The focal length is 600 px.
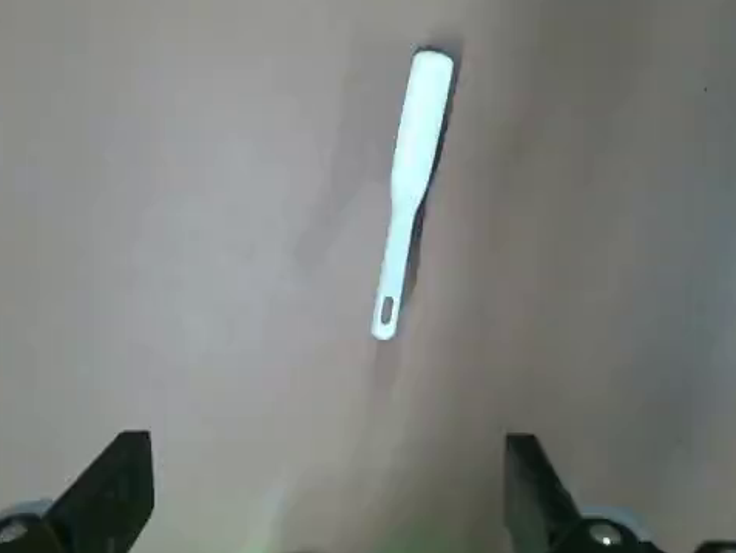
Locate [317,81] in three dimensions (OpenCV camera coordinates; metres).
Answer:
(-0.052, -0.199, 0.600)

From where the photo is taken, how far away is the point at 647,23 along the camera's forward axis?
0.582 m

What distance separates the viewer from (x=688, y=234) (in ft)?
2.090

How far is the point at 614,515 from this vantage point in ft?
2.383

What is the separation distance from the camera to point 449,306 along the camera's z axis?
0.661m

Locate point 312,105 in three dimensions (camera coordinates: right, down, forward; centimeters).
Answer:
(-5.7, -17.5, 60.7)

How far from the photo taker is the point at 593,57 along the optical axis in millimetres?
591

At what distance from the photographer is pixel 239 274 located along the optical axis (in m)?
0.655

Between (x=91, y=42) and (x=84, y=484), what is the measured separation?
597mm

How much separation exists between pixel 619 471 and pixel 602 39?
19.15 inches

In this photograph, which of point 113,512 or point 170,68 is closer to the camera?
point 113,512

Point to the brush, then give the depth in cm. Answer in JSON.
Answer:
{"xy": [403, 189], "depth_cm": 58.1}

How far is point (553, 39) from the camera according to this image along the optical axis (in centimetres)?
58.7

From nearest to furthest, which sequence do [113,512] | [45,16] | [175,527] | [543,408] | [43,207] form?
1. [113,512]
2. [45,16]
3. [43,207]
4. [543,408]
5. [175,527]

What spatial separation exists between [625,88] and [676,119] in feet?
0.206

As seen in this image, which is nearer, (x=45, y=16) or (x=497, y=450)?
(x=45, y=16)

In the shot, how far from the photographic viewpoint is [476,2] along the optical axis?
0.579 m

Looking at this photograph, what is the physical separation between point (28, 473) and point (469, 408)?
1.750ft
